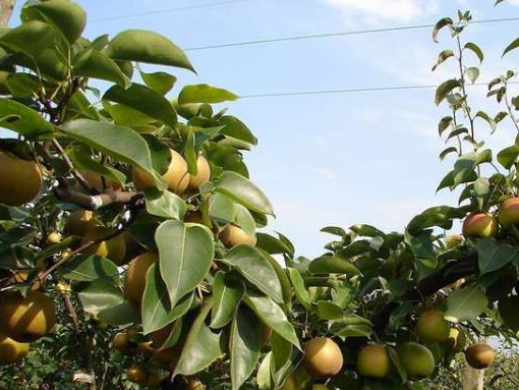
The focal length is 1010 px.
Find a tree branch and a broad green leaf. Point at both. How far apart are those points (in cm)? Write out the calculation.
Tree branch: pixel (96, 199), depth ≈ 140.0 cm
Broad green leaf: pixel (113, 143), depth ≈ 129.0 cm
Gap in the image plane ≈ 8.4 cm
Depth gap = 140.0 − 129.0 = 11.0 cm
Straight-line distance = √(gap in the image plane² + depth gap²) = √(8.4² + 11.0²) = 13.8 cm
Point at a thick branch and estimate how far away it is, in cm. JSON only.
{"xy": [471, 264], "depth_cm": 194.4}
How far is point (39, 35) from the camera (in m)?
1.288
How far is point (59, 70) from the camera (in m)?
1.343
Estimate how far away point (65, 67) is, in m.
1.341
